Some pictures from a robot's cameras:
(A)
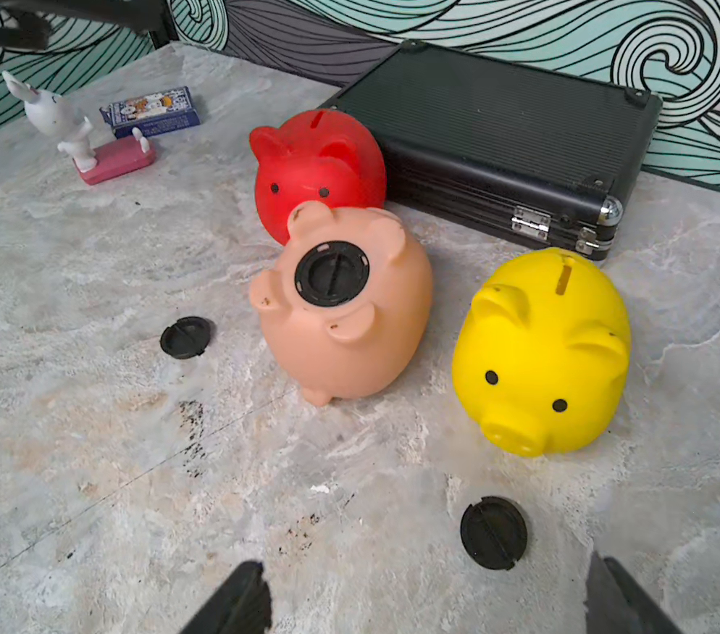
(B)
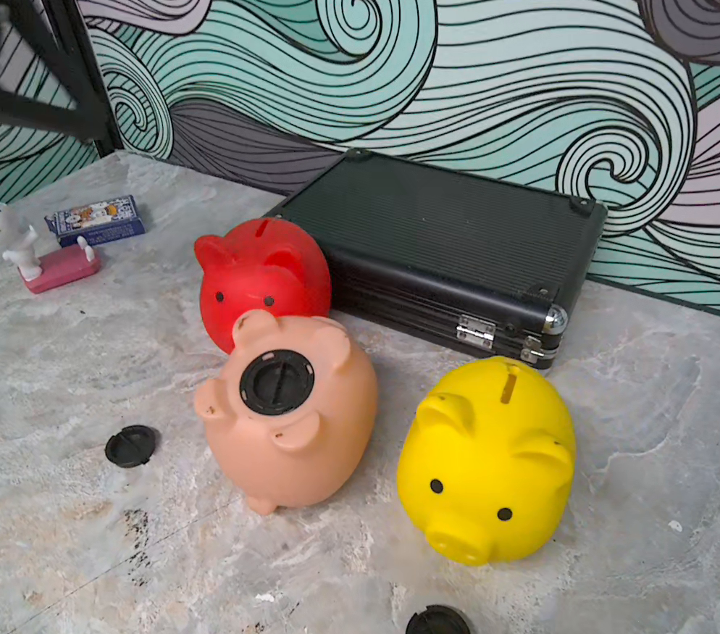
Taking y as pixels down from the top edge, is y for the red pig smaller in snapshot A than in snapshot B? yes
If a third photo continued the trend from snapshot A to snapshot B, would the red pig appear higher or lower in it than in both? lower
